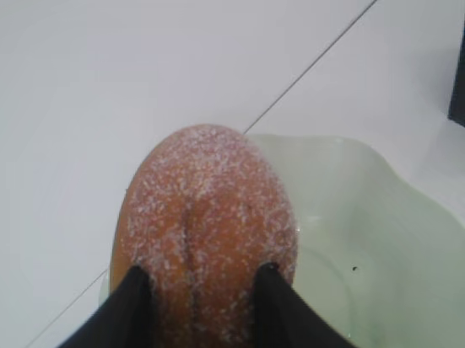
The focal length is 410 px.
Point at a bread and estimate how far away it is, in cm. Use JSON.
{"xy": [207, 214], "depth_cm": 11.1}
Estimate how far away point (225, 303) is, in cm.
10.5
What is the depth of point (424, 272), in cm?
25.9
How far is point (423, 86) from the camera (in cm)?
30.1
